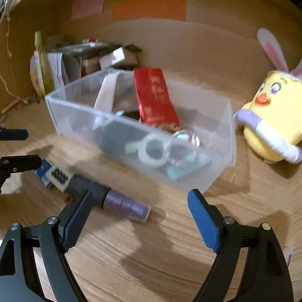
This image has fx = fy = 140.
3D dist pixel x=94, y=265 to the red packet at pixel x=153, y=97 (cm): 24.6
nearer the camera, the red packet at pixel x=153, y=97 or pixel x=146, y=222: pixel x=146, y=222
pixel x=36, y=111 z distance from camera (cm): 28.1
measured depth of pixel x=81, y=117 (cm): 16.1
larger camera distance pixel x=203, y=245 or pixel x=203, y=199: pixel x=203, y=245
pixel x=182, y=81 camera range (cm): 33.7
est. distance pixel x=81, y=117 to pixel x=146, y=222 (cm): 14.6
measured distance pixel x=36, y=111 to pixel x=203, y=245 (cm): 44.6
